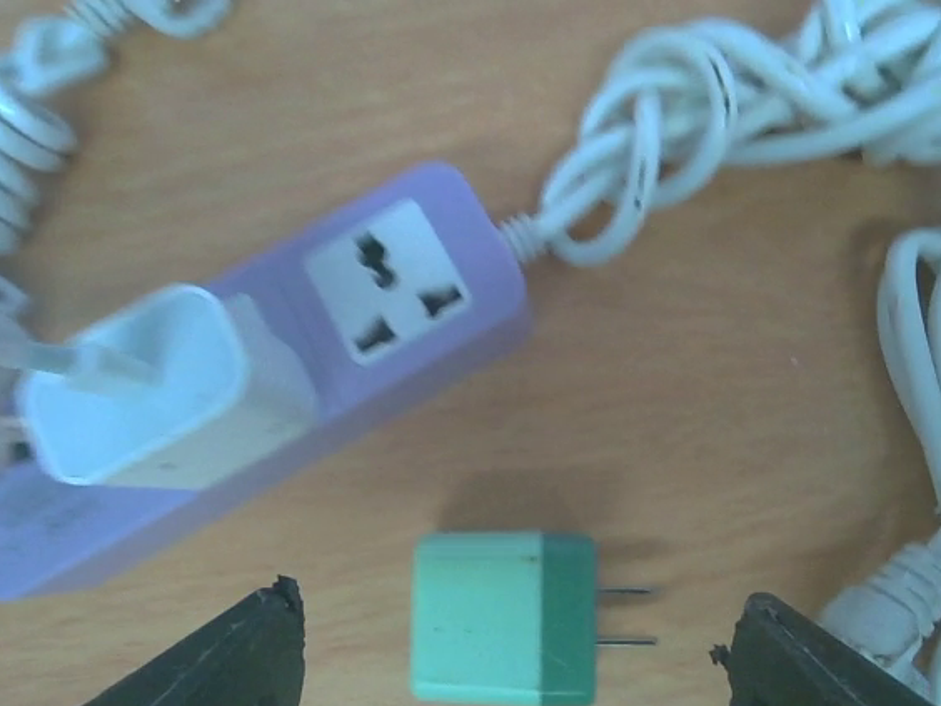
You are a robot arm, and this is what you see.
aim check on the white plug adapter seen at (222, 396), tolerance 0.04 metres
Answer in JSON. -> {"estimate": false}
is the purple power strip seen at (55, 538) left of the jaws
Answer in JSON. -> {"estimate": true}
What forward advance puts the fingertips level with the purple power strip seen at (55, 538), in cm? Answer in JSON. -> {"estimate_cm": 5.7}
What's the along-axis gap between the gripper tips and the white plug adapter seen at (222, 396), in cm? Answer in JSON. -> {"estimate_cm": 3.8}
